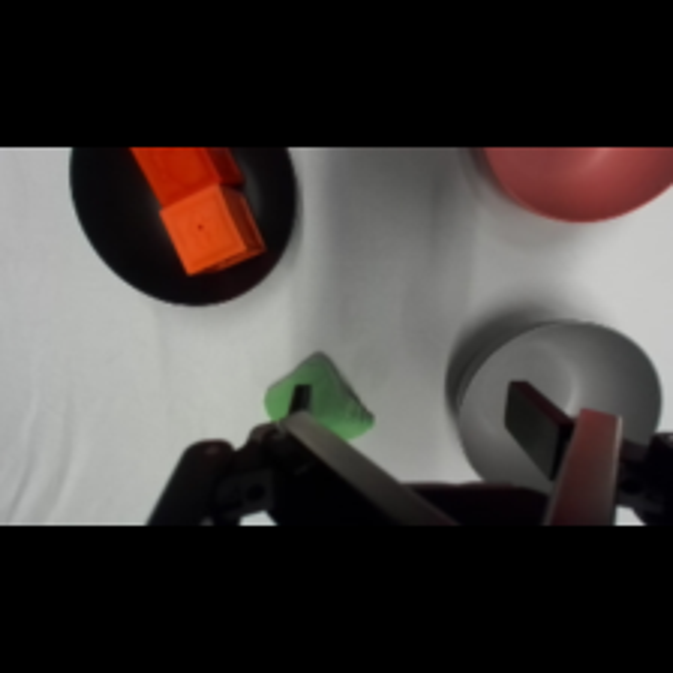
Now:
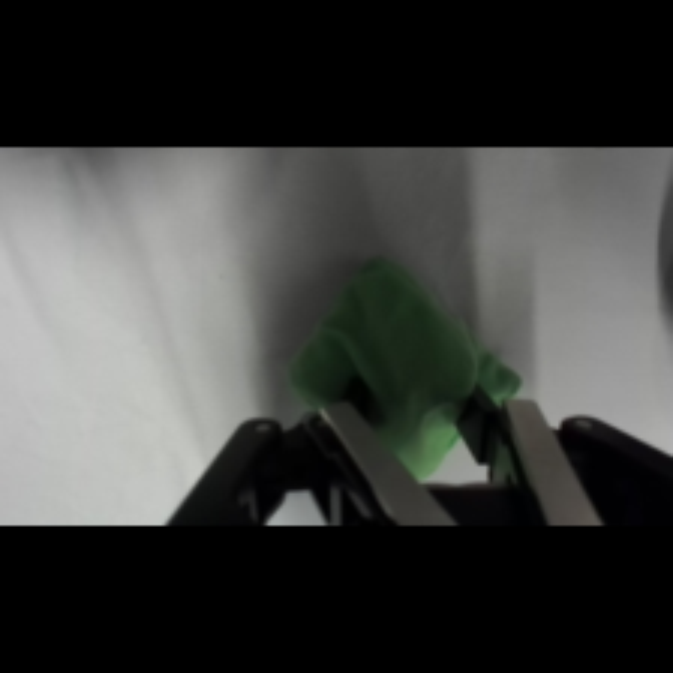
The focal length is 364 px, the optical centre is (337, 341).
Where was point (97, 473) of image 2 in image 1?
[164, 430]
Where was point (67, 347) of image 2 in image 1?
[167, 369]
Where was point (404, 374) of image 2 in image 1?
[312, 413]
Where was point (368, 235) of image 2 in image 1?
[315, 347]
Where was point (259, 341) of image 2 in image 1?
[257, 383]
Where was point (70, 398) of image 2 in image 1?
[162, 392]
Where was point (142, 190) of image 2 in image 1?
[220, 311]
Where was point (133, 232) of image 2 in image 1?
[212, 326]
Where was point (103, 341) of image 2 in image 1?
[185, 369]
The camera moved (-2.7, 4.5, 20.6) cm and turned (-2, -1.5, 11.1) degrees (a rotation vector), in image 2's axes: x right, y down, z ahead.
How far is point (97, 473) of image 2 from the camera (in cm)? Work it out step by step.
Same point in image 1: (164, 430)
Lens distortion: small
Corrected for the turn = (164, 430) rotated by (2, 1.5, -11.1) degrees = (196, 446)
Disparity in x = 196 - 97 = 99 px
Pixels from centre = 196 - 337 = -141 px
Depth = (focal length * move right - pixels from centre * move ahead) / disparity = (364 * (-2.7) - (-141) * 20.6) / 99 = (-982.8 - (-2904.6)) / 99 = 1921.8 / 99 = 19.4 cm
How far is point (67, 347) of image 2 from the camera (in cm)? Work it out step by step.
Same point in image 1: (167, 369)
Lens distortion: small
Corrected for the turn = (167, 369) rotated by (2, 1.5, -11.1) degrees = (186, 387)
Disparity in x = 186 - 67 = 119 px
Pixels from centre = 186 - 337 = -151 px
Depth = (focal length * move right - pixels from centre * move ahead) / disparity = (364 * (-2.7) - (-151) * 20.6) / 119 = (-982.8 - (-3110.6)) / 119 = 2127.8 / 119 = 17.9 cm
